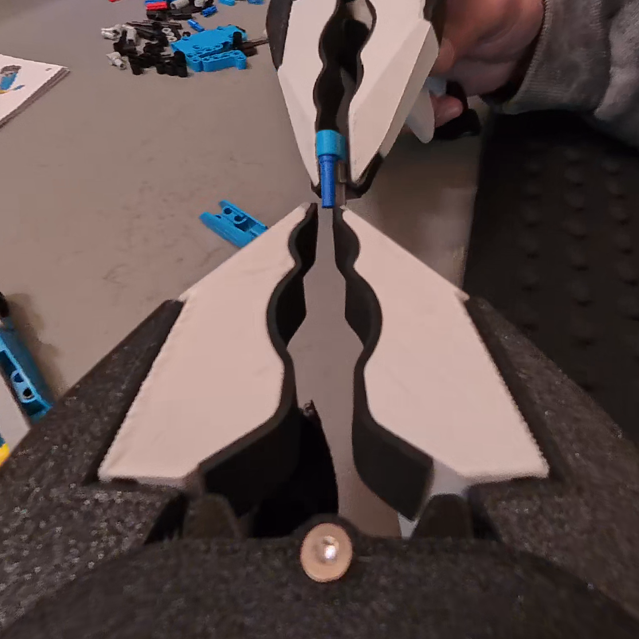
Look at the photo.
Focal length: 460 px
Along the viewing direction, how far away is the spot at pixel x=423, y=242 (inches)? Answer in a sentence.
The spot at pixel x=423, y=242 sits 9.8 in from the camera.
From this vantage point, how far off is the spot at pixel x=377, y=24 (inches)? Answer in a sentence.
The camera is separated from the spot at pixel x=377, y=24 by 6.2 in.
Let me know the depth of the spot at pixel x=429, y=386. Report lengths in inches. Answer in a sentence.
The spot at pixel x=429, y=386 lies at roughly 3.1 in from the camera.
